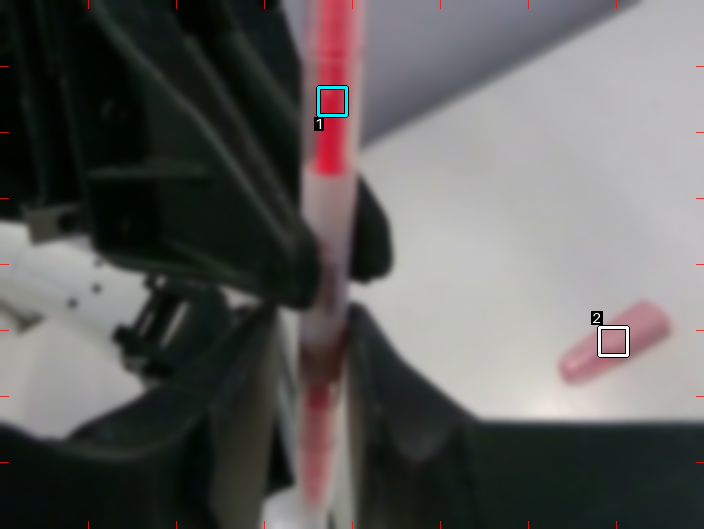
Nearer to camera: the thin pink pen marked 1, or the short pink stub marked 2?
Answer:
It's the thin pink pen.
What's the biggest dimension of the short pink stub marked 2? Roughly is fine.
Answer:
9 cm.
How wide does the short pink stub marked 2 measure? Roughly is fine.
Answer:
That'd be about 3 cm.
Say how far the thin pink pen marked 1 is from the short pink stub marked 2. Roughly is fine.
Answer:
About 41 cm apart.
